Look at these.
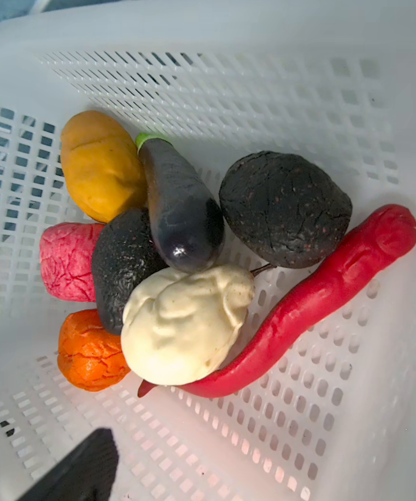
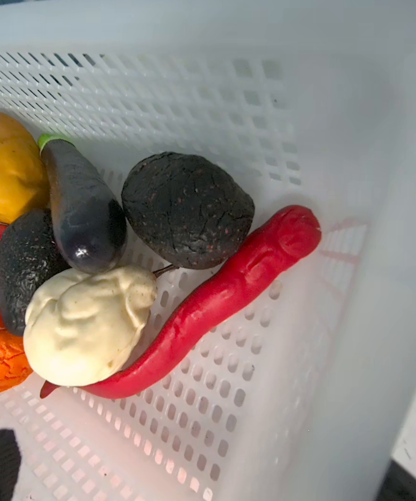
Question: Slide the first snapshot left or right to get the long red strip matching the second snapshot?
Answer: left

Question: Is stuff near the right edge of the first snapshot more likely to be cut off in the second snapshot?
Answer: no

